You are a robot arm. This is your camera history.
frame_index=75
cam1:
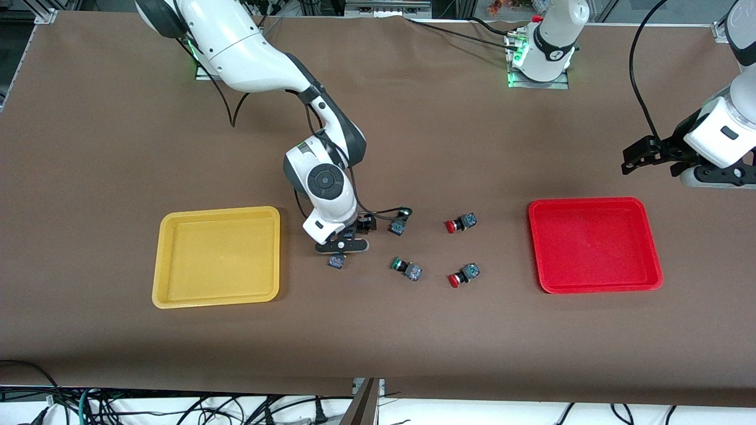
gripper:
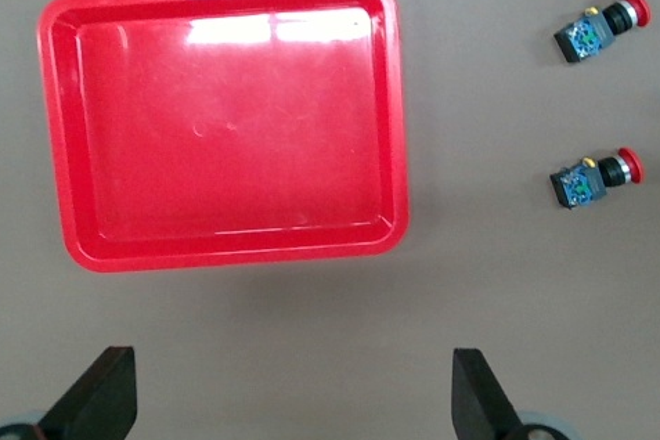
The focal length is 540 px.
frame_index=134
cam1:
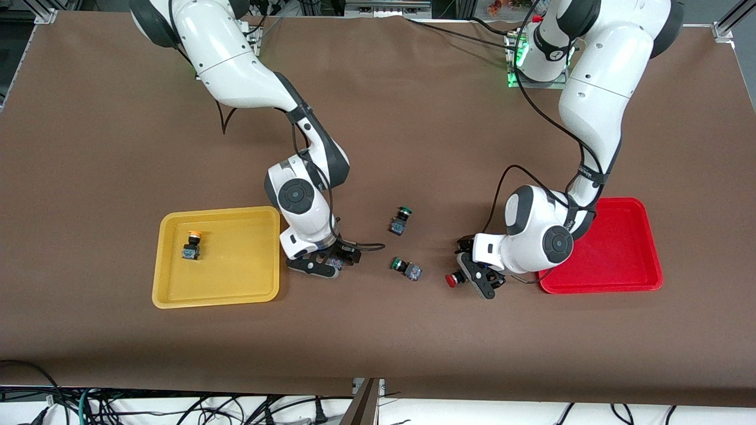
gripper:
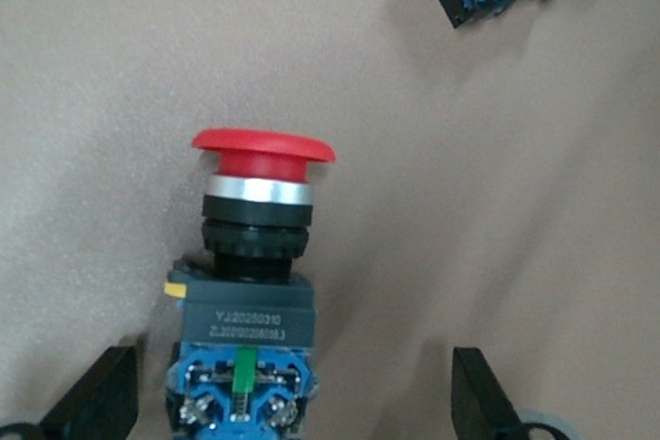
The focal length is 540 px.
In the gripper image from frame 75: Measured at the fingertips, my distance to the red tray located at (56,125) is 42.7 cm.
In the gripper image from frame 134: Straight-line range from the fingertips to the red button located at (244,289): 3.7 cm.
